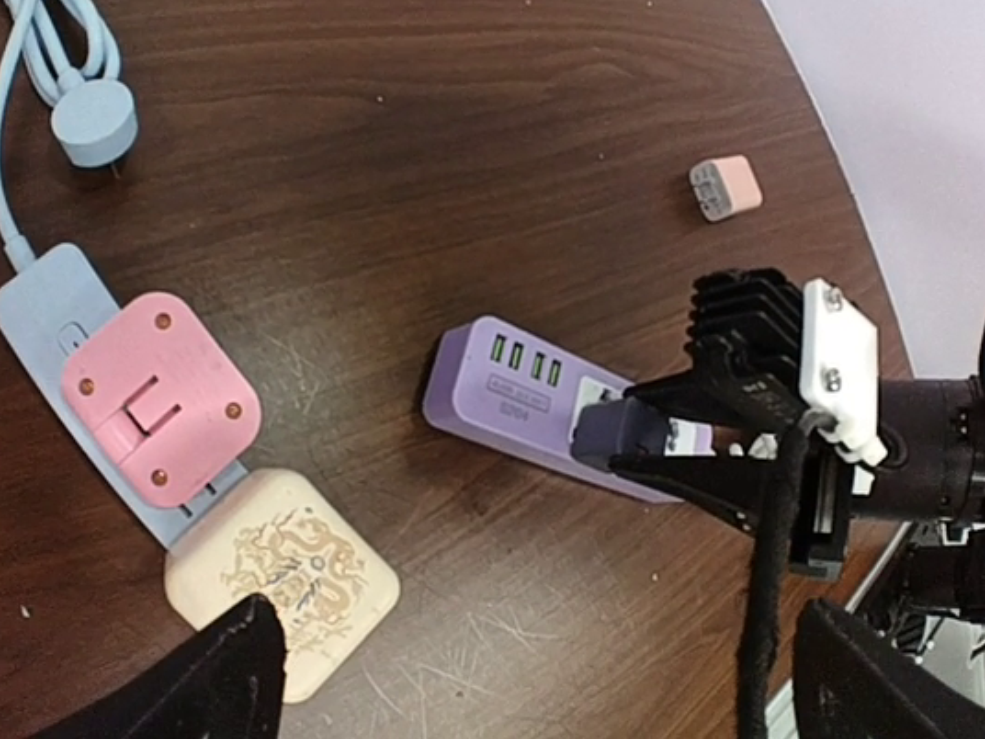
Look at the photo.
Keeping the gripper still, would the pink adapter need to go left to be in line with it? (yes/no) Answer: no
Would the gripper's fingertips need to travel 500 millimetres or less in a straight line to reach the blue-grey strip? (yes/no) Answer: yes
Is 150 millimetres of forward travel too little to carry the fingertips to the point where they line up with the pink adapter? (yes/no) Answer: no
